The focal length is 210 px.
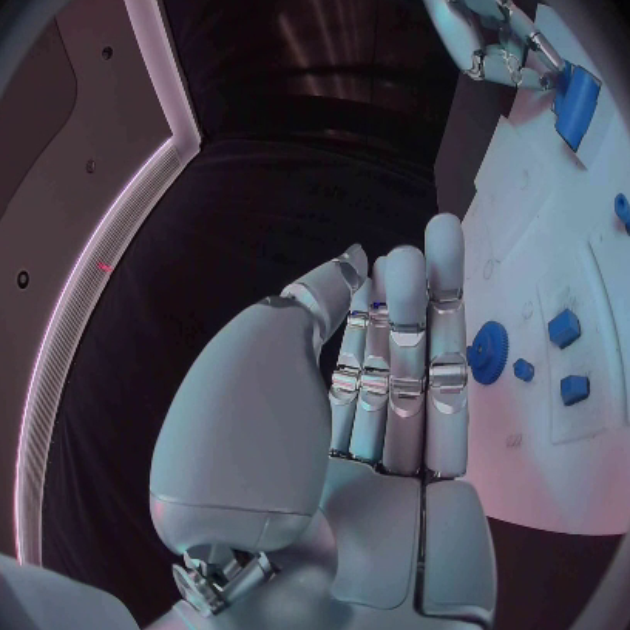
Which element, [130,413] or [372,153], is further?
[372,153]

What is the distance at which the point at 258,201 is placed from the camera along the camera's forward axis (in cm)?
98.1

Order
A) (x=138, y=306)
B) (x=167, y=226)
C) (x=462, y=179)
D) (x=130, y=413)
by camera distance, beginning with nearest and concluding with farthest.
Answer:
(x=462, y=179) → (x=130, y=413) → (x=138, y=306) → (x=167, y=226)

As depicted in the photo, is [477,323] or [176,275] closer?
[477,323]

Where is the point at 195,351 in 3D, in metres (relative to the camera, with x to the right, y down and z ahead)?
(-0.446, 0.103, 0.695)

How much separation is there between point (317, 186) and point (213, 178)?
706mm

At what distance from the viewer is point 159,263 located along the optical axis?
90.7 cm

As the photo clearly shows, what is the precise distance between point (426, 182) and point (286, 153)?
815mm

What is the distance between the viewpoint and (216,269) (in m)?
0.839

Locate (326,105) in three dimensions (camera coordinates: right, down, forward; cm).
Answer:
(8.0, -105.0, 107.2)

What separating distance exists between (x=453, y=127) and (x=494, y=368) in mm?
563

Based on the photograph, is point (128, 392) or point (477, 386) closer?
point (477, 386)

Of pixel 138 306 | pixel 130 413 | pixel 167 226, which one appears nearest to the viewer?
pixel 130 413

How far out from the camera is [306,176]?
1.013 m

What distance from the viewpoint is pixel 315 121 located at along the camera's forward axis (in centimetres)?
115.7

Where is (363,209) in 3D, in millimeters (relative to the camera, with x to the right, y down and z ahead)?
(217, -381, 881)

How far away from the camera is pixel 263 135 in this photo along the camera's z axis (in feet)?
4.235

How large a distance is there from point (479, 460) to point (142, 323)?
3.808 ft

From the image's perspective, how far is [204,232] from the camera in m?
0.945

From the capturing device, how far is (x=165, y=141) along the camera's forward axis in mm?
1149

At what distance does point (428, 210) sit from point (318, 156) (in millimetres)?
638

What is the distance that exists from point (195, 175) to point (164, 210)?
304 millimetres

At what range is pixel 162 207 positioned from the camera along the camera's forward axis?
3.695 ft
